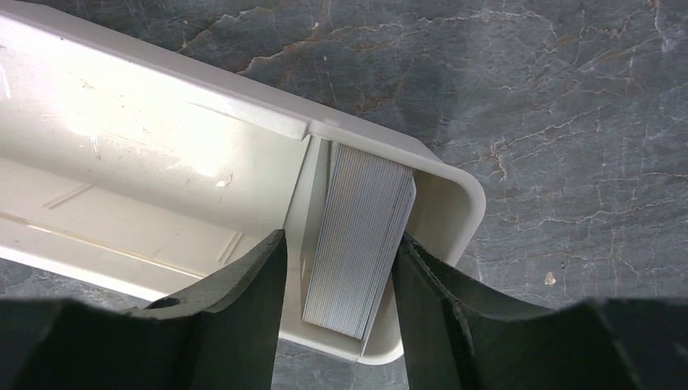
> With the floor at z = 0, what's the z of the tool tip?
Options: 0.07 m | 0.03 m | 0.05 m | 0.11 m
0.05 m
